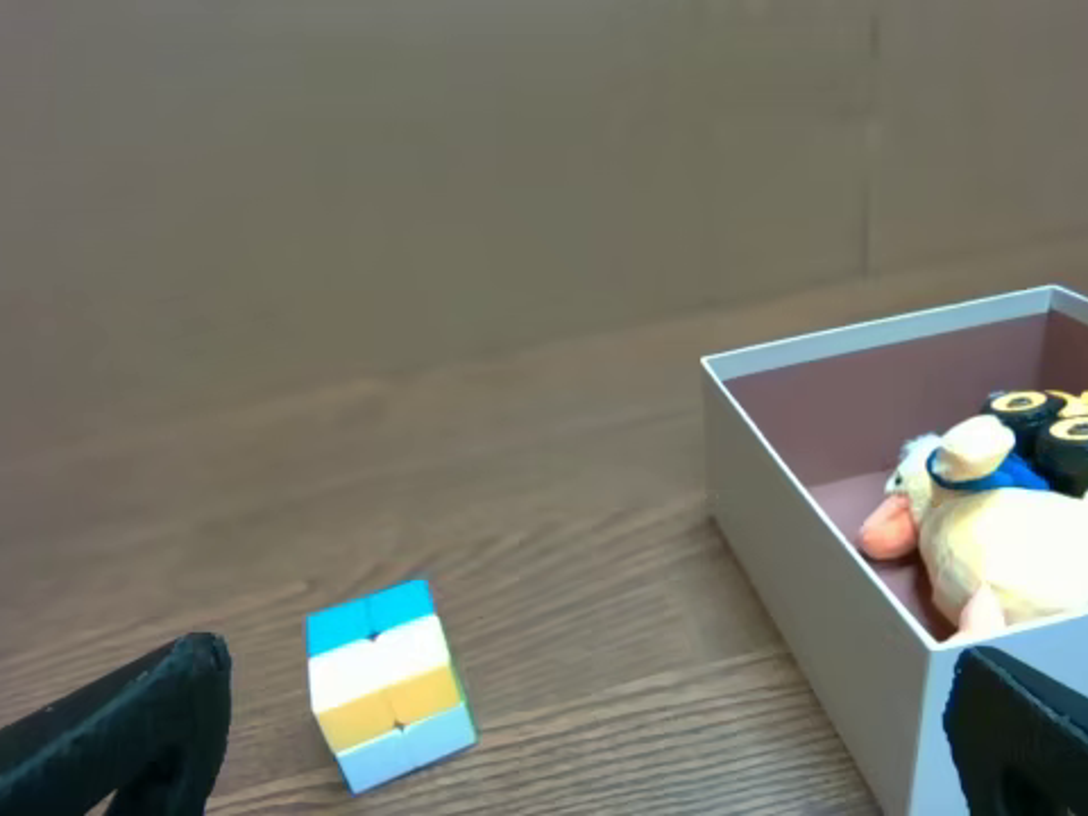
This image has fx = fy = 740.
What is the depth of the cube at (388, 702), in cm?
27.8
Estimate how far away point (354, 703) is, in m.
0.254
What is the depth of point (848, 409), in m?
0.373
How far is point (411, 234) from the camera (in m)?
0.563
